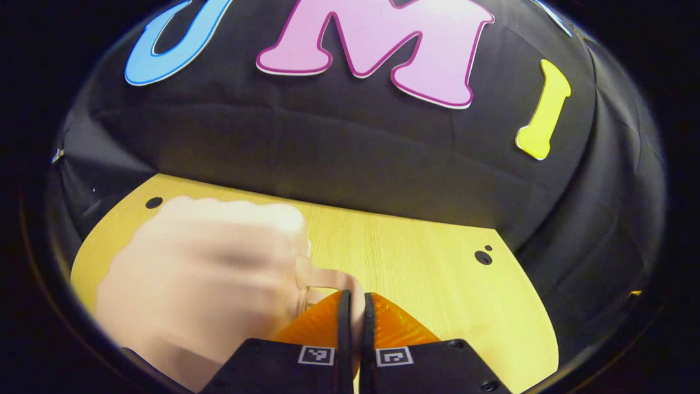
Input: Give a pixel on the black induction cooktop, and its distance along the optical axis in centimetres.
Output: I don't see any black induction cooktop in this image.
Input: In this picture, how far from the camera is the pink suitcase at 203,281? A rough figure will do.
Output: 13cm
